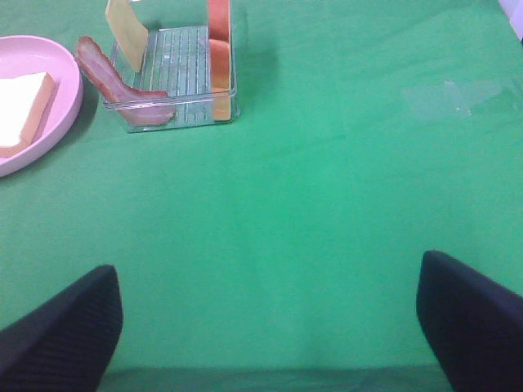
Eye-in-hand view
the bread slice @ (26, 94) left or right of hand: left
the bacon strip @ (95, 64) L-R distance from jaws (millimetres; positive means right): -150
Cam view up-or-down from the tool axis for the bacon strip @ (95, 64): up
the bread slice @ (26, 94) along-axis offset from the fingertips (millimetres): 350
